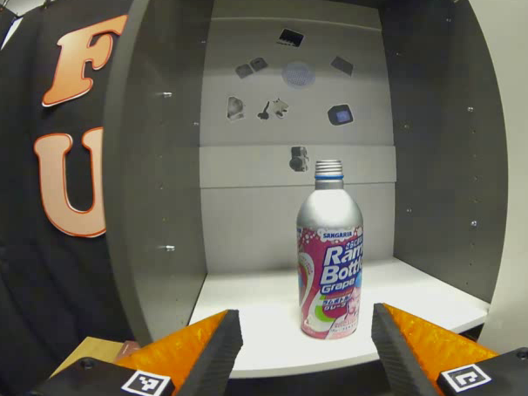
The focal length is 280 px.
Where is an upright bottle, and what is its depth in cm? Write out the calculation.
Position in the image: (331, 251)
Opposite edges: (296, 249), (362, 249)
Apparent size = 362 - 296 = 66 px
True size: about 6.0 cm
Depth = focal length * true size / apparent size = 280 * 6.0 / 66 = 25.5 cm
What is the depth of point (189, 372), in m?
0.077
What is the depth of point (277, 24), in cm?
47.3
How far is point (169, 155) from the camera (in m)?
0.278
